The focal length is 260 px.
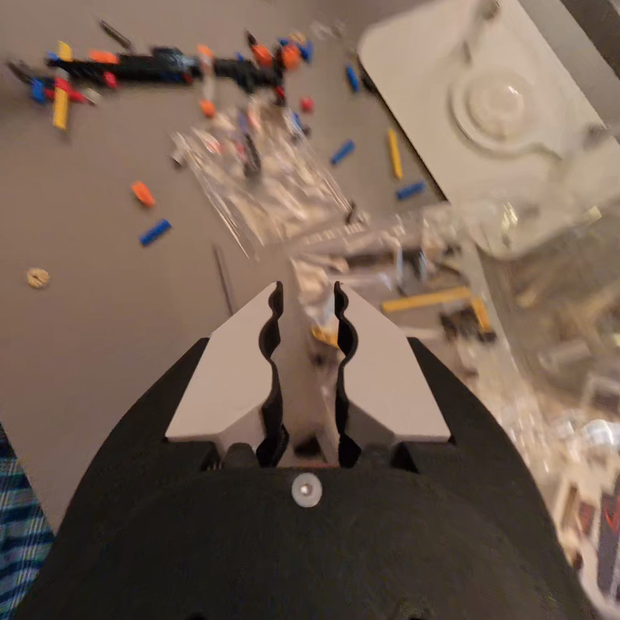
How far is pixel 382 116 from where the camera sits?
220 millimetres

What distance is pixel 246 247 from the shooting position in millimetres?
196

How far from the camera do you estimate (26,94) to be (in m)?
0.20

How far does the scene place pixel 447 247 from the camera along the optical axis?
0.685 feet

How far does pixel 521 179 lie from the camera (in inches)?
8.59

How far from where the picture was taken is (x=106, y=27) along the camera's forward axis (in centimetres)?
20.5

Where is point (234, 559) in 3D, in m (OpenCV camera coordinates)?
(-0.012, 0.039, 0.041)

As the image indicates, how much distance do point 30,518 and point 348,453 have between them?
9.14 inches

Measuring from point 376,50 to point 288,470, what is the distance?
1.031ft

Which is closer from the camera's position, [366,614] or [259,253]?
[366,614]

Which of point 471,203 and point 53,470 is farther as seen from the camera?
point 471,203

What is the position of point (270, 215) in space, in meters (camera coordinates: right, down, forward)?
(-0.031, -0.073, 0.200)

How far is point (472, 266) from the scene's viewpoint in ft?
0.68

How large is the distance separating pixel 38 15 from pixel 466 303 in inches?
16.02

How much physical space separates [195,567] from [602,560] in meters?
0.30

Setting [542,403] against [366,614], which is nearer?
[366,614]

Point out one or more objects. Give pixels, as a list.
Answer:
- clear bags (268,174)

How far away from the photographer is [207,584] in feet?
0.13
